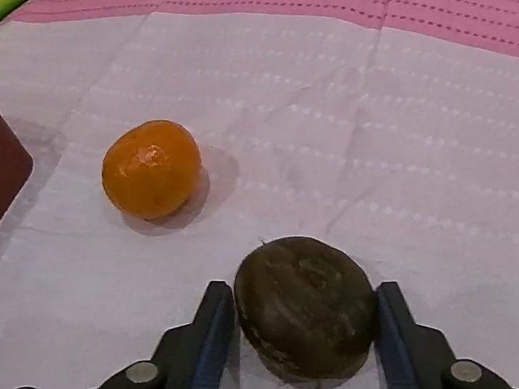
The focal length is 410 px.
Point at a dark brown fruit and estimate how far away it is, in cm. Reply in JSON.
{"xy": [305, 313], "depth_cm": 9.5}
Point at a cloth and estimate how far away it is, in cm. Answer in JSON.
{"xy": [439, 149], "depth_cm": 15.9}
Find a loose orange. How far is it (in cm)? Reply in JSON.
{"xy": [151, 169], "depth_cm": 13.0}
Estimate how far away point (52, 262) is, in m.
0.142
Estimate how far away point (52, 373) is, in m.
0.114
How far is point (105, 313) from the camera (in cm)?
12.8
